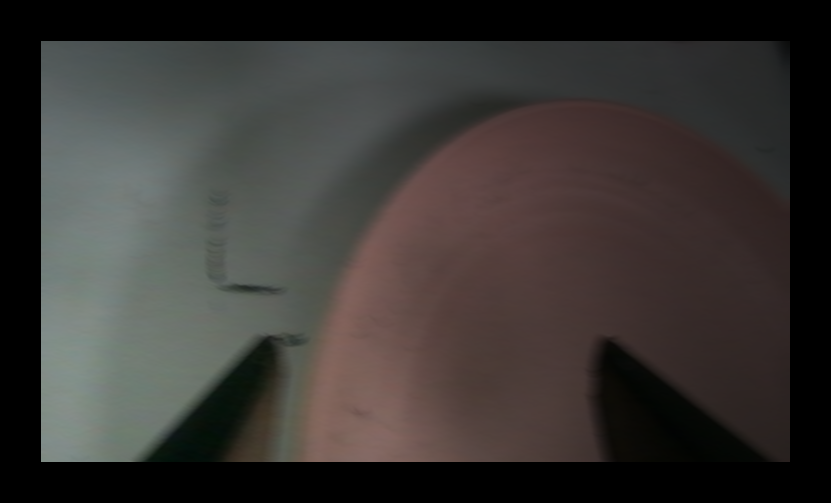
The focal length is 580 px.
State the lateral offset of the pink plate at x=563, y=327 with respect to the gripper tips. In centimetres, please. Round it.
Right: 5 cm.
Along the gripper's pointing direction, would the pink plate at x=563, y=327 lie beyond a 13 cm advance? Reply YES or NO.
NO.
